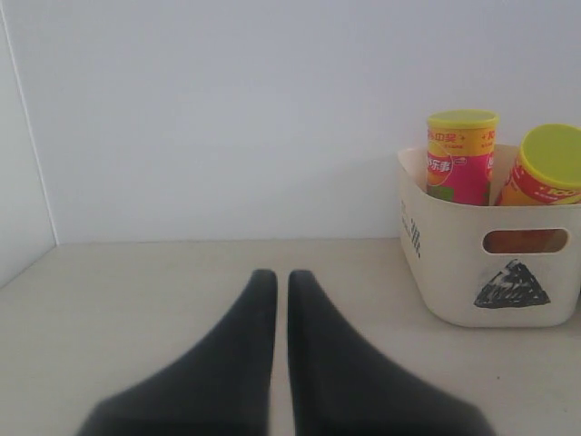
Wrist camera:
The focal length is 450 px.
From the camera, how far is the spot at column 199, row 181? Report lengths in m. 0.642 meters
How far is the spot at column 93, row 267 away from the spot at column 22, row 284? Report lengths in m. 0.084 meters
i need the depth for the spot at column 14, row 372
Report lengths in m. 0.423 meters
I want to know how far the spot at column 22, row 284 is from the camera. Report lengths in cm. 58.0 centimeters
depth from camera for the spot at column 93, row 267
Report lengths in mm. 615 millimeters
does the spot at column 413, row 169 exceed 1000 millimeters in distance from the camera no
